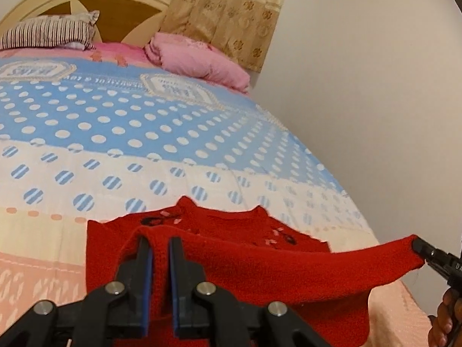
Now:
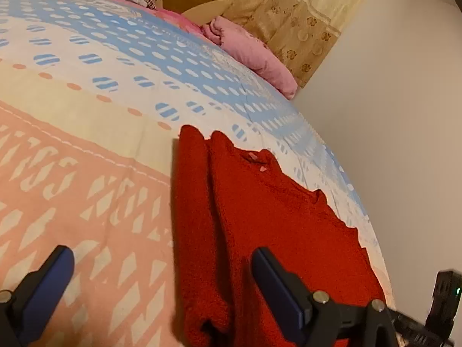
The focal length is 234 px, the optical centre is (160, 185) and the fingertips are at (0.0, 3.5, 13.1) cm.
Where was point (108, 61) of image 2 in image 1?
[34, 167]
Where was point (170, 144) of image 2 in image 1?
[84, 236]
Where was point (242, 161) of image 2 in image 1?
[151, 225]
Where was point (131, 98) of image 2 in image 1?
[53, 203]
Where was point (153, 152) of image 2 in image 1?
[71, 249]
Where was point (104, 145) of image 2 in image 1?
[37, 256]
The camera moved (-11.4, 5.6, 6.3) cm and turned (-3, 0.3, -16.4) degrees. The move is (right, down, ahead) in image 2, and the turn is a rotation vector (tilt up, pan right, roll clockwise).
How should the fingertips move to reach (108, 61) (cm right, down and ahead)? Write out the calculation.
Same point in image 1: (34, 167)
Lens distortion: too large to triangulate
Depth by eye ≈ 26.1 cm
Right of the camera ≈ -6.5 cm
Down from the camera ≈ -15.7 cm
From the fingertips = (right, down, depth) - fingertips = (-6.5, -15.7, 26.1) - (0.0, 3.5, 13.1) = (-6.5, -19.2, 13.0) cm
Between the fingers? no
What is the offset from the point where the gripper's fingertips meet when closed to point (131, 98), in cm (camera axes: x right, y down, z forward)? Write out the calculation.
Same point in image 1: (53, 203)
Lens distortion: too large to triangulate
Depth by eye ≈ 22.7 cm
Right of the camera ≈ -2.9 cm
Down from the camera ≈ -8.9 cm
From the fingertips = (right, down, depth) - fingertips = (-2.9, -8.9, 22.7) - (0.0, 3.5, 13.1) = (-2.9, -12.4, 9.6) cm
Between the fingers? no
